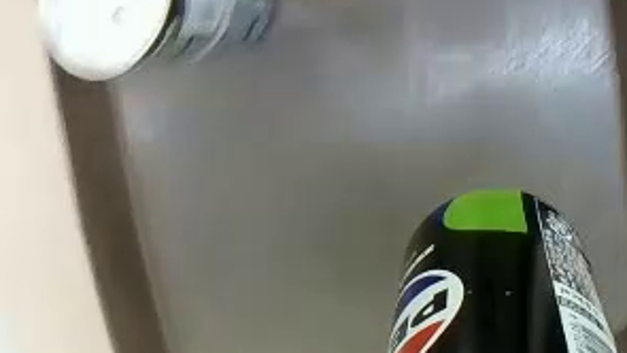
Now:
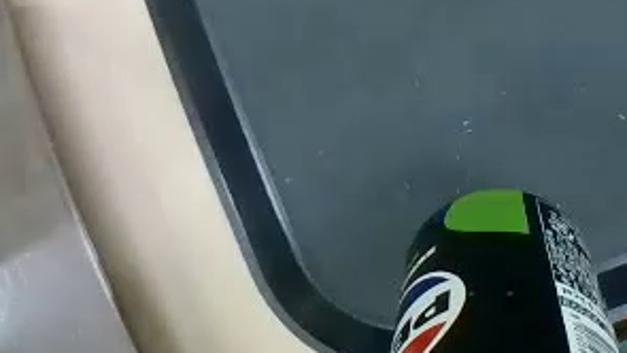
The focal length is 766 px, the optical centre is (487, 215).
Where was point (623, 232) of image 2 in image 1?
out of view
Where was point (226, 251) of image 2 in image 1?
out of view
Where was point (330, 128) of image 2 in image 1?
out of view
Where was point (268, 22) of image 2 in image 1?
out of view
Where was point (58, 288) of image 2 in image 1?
out of view
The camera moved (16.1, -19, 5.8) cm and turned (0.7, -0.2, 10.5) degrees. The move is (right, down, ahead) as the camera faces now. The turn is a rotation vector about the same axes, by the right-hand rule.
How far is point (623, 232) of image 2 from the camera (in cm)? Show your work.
Match in image 1: out of view, so can't triangulate
Depth: about 27.4 cm
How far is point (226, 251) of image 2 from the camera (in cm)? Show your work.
Match in image 1: out of view, so can't triangulate
Depth: about 27.2 cm
